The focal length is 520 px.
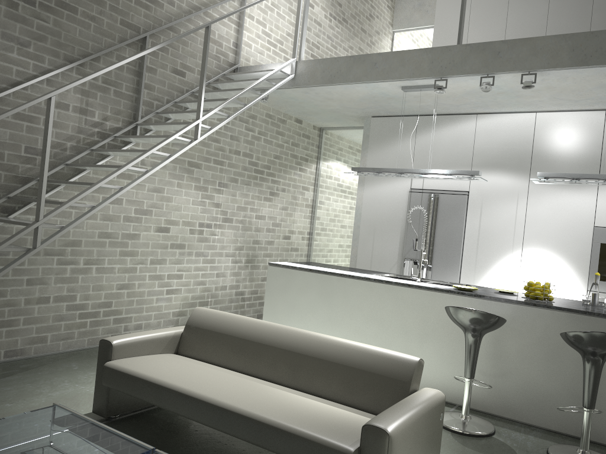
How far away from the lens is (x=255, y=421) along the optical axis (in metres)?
2.68

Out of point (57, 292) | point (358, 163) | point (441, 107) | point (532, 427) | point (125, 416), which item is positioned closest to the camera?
point (125, 416)

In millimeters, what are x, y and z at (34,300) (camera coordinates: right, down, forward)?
(-2374, 650, 4633)

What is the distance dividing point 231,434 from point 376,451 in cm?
81

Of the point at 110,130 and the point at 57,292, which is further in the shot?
the point at 110,130

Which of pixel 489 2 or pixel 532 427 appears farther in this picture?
pixel 489 2

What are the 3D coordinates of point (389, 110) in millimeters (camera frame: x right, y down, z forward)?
(1113, -1503, 6782)

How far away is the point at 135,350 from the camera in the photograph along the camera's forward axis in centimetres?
357

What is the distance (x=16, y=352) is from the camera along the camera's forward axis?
179 inches

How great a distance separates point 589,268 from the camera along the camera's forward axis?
224 inches

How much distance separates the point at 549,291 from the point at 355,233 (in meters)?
3.15

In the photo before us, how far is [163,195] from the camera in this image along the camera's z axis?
227 inches

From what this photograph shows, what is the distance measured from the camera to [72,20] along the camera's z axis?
15.4 ft

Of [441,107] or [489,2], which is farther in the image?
[489,2]

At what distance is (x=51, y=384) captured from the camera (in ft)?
13.2

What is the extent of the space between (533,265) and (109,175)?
4.63 metres

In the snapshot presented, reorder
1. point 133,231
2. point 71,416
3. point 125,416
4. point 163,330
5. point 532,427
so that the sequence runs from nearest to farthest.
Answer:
1. point 71,416
2. point 125,416
3. point 163,330
4. point 532,427
5. point 133,231

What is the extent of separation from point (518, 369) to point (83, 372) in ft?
11.7

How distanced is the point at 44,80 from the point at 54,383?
8.36 ft

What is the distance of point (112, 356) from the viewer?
3410 mm

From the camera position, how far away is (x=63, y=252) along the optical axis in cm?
482

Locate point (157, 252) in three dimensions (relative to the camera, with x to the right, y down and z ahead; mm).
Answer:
(-1598, 283, 5772)

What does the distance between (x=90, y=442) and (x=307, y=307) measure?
9.90ft
